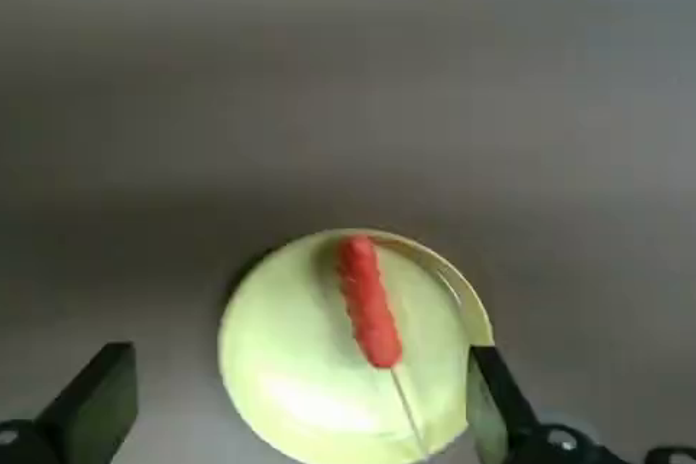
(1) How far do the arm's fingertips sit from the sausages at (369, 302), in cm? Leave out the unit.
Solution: 20.8
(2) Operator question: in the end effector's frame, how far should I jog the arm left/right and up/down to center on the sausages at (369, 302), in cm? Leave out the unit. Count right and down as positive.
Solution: (2.7, 5.8)
